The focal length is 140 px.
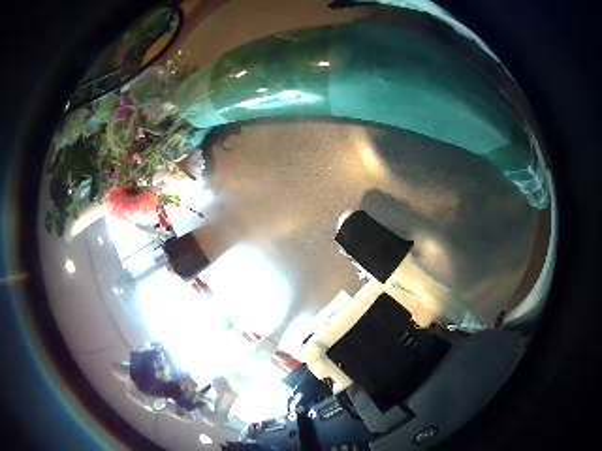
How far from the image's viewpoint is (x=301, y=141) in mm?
81

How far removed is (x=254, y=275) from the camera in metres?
0.196

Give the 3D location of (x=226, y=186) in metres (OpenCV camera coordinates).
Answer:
(-0.077, -0.039, 0.144)

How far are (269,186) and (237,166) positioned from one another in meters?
0.042

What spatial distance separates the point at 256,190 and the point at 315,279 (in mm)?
97

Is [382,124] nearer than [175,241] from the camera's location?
Yes

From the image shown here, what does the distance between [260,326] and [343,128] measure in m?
0.453

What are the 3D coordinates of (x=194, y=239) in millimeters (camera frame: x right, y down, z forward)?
(-263, 45, 315)

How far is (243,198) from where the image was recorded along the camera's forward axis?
135 mm

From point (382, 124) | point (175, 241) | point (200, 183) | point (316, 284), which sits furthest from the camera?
point (175, 241)

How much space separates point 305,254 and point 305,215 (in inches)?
1.46

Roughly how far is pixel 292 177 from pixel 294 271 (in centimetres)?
9.2

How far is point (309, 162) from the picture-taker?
3.31 inches

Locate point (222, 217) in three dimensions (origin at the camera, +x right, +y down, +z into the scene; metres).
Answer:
(-0.099, -0.007, 0.177)

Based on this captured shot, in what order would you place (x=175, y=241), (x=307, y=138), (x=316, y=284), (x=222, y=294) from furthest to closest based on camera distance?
(x=222, y=294), (x=175, y=241), (x=316, y=284), (x=307, y=138)

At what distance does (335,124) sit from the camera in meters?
0.066

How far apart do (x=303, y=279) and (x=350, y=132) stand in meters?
0.129

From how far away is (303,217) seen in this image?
10.5cm

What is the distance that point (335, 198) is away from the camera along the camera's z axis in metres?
0.085

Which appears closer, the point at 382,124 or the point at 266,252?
the point at 382,124

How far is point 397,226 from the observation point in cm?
7.0

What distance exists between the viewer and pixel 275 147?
0.302ft
